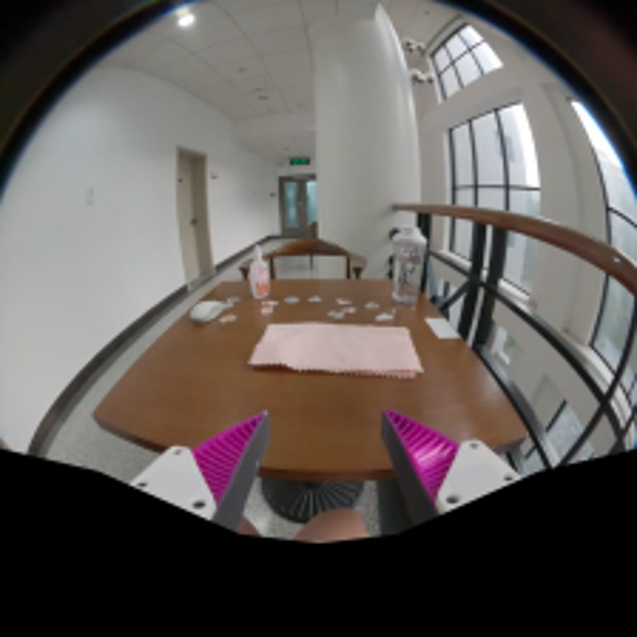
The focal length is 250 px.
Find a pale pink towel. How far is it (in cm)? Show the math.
Location: (336, 348)
Opposite edges: (261, 343), (417, 353)
Size in pixels = √((417 − 261)² + (353 − 343)²) = 156 px
True size ≈ 29.9 cm
Distance from the camera = focal length × true size / size in pixels = 250 × 29.9 / 156 = 47.9 cm
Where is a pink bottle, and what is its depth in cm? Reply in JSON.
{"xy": [263, 277], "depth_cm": 69.7}
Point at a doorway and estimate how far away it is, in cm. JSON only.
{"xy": [297, 206], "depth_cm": 709.7}
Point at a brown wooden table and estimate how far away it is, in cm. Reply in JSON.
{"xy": [200, 399], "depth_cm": 33.8}
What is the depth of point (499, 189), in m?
3.498
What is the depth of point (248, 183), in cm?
520.7
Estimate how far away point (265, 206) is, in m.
6.736
